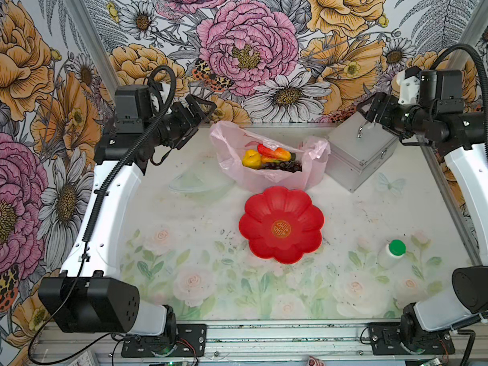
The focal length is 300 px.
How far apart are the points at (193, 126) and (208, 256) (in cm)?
44.2
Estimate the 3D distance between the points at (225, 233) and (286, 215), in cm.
20.1
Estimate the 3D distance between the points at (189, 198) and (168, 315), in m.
0.412
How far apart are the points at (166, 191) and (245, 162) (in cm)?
28.3
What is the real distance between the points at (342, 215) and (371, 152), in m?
0.222
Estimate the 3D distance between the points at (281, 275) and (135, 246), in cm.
44.7
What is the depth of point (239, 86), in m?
1.149
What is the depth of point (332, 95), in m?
1.181
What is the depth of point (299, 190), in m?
0.987
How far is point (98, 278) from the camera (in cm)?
40.5
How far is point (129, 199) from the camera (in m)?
0.492
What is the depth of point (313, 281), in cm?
85.4
